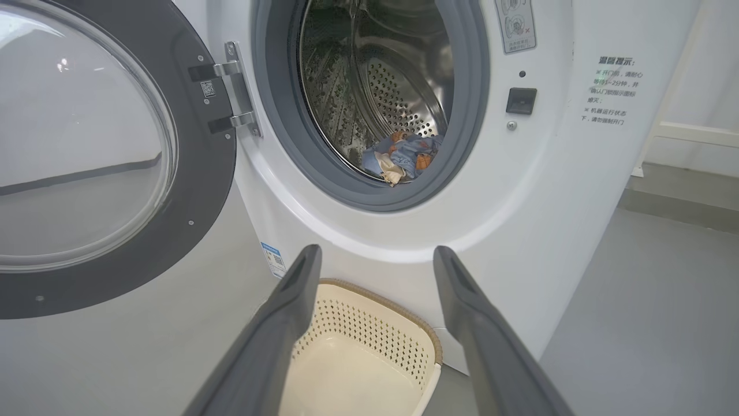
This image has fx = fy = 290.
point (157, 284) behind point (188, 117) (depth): 302mm.
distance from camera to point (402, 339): 452mm.
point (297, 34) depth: 397mm.
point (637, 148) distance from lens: 198mm.
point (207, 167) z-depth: 433mm.
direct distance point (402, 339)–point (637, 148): 388mm.
